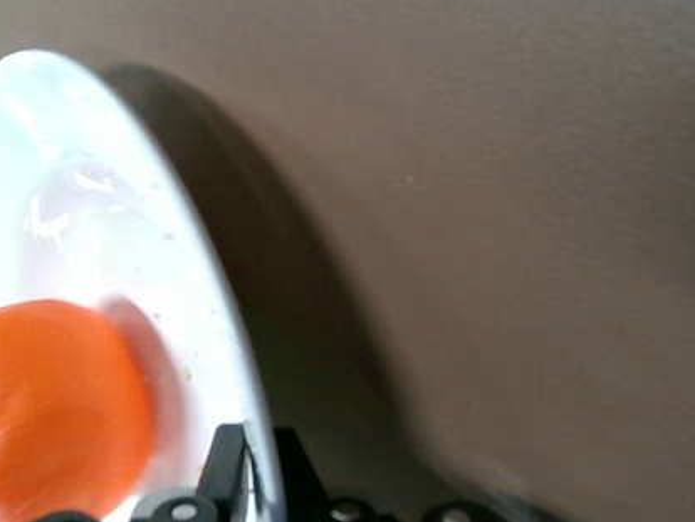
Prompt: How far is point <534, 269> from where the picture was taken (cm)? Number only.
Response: 10.0

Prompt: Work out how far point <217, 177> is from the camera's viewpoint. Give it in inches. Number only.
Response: 6.5

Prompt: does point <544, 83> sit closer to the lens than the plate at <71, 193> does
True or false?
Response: true

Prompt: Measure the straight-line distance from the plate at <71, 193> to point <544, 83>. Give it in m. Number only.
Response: 0.172

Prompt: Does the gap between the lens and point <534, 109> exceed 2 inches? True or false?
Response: true

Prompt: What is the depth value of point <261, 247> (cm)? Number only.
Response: 15.8

